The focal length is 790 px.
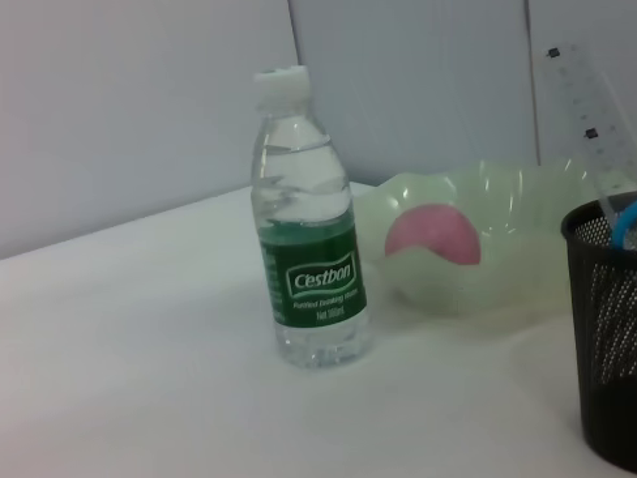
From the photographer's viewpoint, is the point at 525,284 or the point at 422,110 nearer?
the point at 525,284

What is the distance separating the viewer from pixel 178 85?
0.895 metres

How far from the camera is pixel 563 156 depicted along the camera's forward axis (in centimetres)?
63.9

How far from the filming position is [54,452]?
1.475 feet

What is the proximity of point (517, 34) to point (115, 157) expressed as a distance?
1.513 feet

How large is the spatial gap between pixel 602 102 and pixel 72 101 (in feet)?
2.015

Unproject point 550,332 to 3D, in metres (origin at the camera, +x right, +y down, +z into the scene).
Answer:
(0.142, 0.057, 0.481)

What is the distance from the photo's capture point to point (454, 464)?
1.224ft

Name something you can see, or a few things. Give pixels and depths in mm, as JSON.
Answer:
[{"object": "bottle", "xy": [308, 257], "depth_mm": 455}]

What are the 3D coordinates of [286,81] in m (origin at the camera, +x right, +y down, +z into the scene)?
(-0.018, -0.087, 0.436)

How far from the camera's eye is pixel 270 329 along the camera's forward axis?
1.821 ft

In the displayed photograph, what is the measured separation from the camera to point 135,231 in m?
0.852

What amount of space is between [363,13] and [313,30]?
0.353 ft

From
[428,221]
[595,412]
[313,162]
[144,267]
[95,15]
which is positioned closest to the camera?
[595,412]

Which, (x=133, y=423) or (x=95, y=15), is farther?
(x=95, y=15)

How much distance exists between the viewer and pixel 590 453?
0.362 metres

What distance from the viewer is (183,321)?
594 millimetres

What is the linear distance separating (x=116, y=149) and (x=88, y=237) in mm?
101
